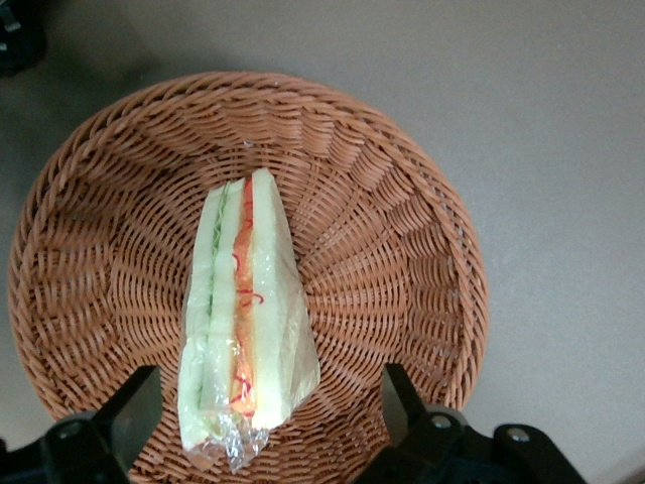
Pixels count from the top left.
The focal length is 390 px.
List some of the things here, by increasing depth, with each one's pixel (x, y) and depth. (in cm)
wrapped sandwich: [249, 358]; 18.9 cm
brown wicker basket: [388, 252]; 26.6 cm

